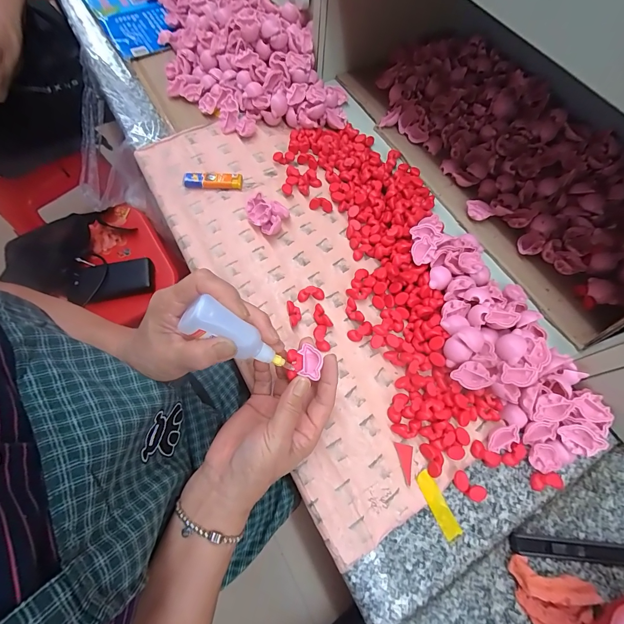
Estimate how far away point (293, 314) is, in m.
0.380
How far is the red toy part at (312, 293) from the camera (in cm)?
39.7
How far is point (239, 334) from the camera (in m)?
0.260
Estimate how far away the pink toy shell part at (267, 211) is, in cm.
42.9
